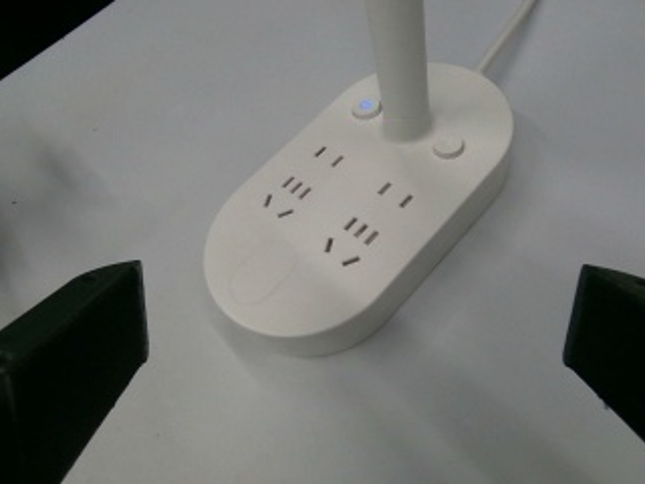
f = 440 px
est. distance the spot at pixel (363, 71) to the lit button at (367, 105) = 3.0 in
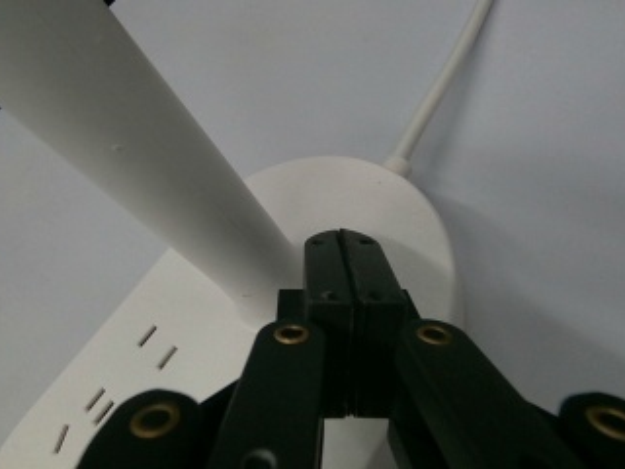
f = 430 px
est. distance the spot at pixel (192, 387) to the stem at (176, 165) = 2.8 in
